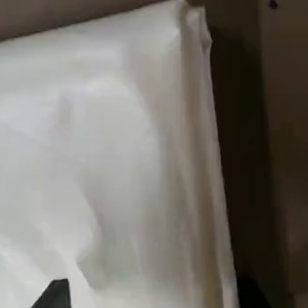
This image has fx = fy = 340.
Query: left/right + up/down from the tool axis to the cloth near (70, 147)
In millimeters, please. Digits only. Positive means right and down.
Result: [-32, -64]
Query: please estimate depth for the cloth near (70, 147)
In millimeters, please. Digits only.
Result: 131
